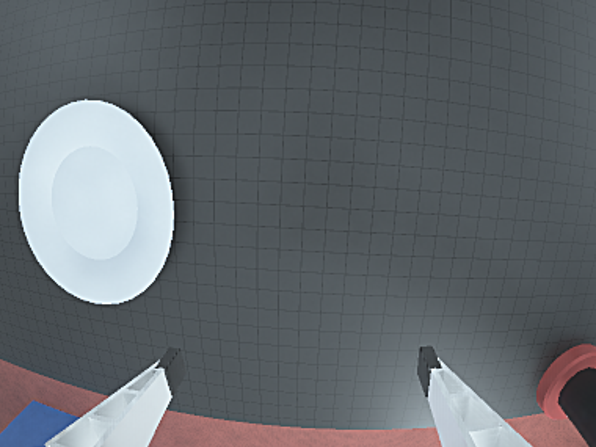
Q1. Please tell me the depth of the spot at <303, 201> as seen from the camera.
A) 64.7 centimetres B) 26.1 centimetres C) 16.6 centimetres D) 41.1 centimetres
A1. B) 26.1 centimetres

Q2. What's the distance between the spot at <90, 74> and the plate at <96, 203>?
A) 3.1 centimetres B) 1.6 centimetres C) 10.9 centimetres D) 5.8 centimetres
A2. C) 10.9 centimetres

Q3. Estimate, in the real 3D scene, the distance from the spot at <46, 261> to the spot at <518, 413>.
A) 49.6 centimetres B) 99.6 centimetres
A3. A) 49.6 centimetres

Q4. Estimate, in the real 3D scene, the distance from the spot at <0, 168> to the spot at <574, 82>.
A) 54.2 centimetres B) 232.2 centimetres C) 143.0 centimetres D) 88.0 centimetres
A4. A) 54.2 centimetres

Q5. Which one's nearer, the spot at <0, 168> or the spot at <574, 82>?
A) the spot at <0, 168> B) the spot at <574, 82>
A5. B) the spot at <574, 82>

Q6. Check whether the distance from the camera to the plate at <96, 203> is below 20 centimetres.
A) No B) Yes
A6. A) No

